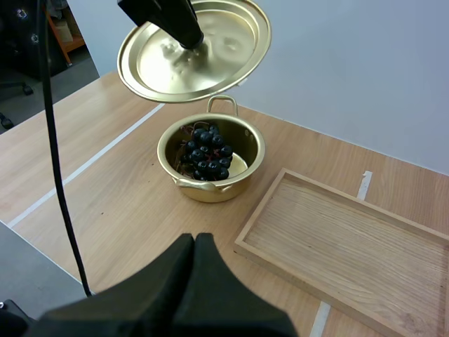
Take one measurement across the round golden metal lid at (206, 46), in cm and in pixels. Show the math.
Real size ~ 16.6 cm
Edge pixels: (126, 84), (267, 18)
Size in the image = sqrt((267 - 126)**2 + (84 - 18)**2) = 156 px
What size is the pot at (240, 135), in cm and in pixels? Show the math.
Real size ~ 16.0 cm
Edge pixels: (187, 117), (242, 191)
Size in the image = sqrt((242 - 187)**2 + (191 - 117)**2) = 92 px
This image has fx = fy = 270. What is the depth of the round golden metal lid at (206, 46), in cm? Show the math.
Distance = focal length * real size / size in the image = 270 * 16.6 / 156 = 28.7 cm
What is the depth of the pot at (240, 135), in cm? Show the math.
Distance = focal length * real size / size in the image = 270 * 16.0 / 92 = 47.0 cm
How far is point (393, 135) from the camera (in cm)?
47.3
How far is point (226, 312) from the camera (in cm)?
5.4
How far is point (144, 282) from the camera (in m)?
0.071
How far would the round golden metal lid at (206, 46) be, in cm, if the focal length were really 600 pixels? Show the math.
Distance = focal length * real size / size in the image = 600 * 16.6 / 156 = 63.8 cm
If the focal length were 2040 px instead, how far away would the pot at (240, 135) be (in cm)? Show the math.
Distance = focal length * real size / size in the image = 2040 * 16.0 / 92 = 354.8 cm
